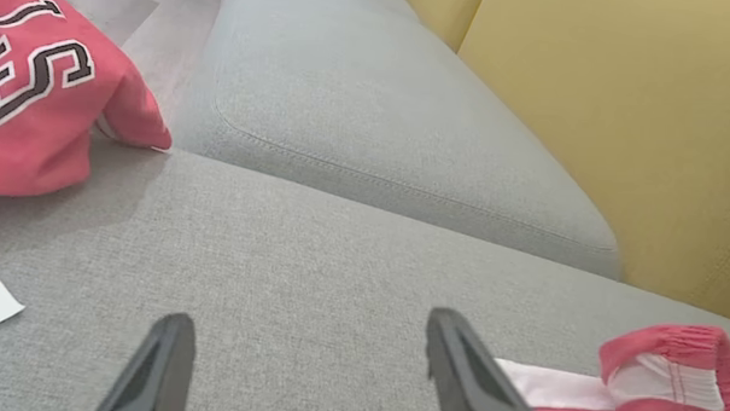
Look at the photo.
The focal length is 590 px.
what is distance of point (497, 4) to the camera
Use centimeters.
154.5
distance from point (416, 314) to point (438, 59) (centimeters)?
96.5
Where along the depth axis is point (205, 231), counting from the camera (centimeters)?
33.1
How far does the camera sit from point (1, 64) (centimeters)?
26.4
Camera-to-point (425, 35) range (centimeters)?
149.4
I need to know if point (527, 121) is closer than 200 centimetres to the camera.
Yes
ok so point (438, 59) and point (416, 314), which one is further away from the camera in this shot
point (438, 59)
Report the point-to-point distance between point (1, 64) and point (205, 231). Use centimeters.
13.0
